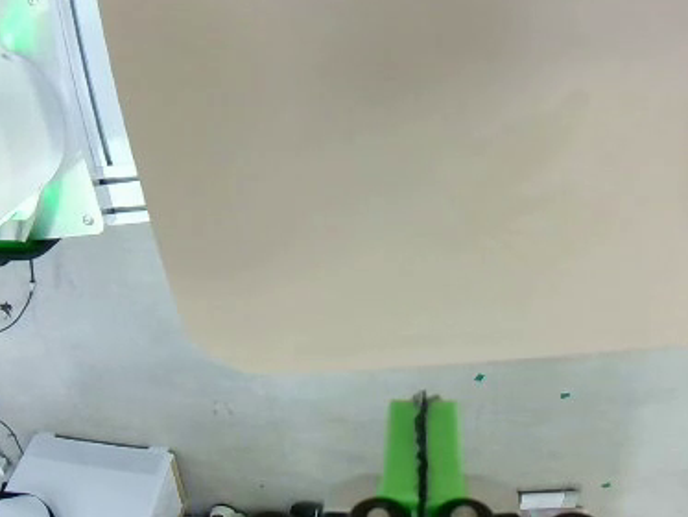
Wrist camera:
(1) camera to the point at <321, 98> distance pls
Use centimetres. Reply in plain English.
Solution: The distance from the camera to the point at <321, 98> is 37.9 centimetres.
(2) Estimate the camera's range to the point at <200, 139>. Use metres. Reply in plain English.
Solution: Looking through the camera, the point at <200, 139> is about 0.397 metres away.
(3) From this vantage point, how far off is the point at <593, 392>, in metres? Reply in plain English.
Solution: In camera coordinates, the point at <593, 392> has a depth of 1.599 metres.
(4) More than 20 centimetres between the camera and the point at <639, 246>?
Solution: yes
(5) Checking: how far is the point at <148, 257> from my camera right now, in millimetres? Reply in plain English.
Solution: The point at <148, 257> has a depth from the camera of 1523 millimetres.
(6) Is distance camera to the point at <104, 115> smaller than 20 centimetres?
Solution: no
